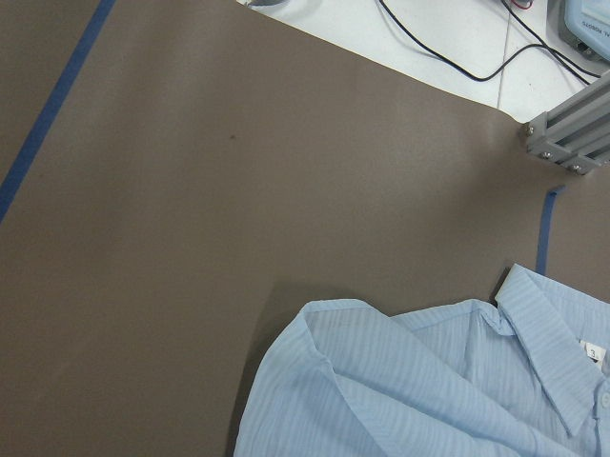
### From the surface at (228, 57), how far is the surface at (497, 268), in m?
0.275 m

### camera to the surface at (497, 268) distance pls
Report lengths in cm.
36.4 cm

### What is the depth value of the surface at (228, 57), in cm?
34.8 cm

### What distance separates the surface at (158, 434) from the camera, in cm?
26.6 cm

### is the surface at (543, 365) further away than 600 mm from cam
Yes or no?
no

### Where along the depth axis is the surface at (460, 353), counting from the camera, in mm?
334 mm

